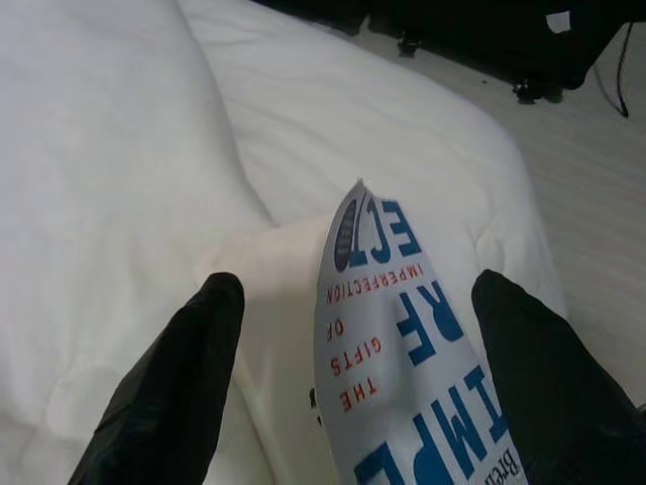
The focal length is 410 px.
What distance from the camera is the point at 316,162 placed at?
9.95 inches

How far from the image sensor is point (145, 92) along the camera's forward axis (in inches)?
10.20

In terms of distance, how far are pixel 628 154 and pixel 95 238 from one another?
3.284ft

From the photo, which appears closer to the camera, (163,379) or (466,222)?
(163,379)

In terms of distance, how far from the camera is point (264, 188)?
23.8cm

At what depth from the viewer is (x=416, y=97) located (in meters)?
0.304

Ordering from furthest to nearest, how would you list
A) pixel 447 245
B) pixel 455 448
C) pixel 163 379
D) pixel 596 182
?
1. pixel 596 182
2. pixel 447 245
3. pixel 455 448
4. pixel 163 379

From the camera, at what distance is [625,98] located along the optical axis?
903mm

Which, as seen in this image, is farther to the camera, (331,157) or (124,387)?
(331,157)

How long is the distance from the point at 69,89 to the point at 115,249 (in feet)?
0.385

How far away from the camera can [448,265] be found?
0.233 metres

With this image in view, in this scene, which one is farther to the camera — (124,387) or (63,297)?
(63,297)

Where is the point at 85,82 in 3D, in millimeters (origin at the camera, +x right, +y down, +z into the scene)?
(-152, -101, 257)

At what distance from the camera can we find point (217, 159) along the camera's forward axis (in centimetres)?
23.8

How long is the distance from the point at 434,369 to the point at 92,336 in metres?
0.159

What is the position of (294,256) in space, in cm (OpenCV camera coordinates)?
(-1.7, 0.7, 21.4)

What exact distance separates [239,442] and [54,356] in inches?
3.78

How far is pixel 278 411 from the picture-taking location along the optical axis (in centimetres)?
17.1

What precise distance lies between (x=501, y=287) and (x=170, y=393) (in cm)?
7.4

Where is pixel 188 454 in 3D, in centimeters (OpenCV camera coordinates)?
(-2.3, 3.5, 6.8)

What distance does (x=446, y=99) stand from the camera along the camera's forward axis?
315mm

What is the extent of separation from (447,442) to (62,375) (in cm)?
17.0

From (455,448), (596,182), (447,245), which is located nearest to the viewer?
(455,448)
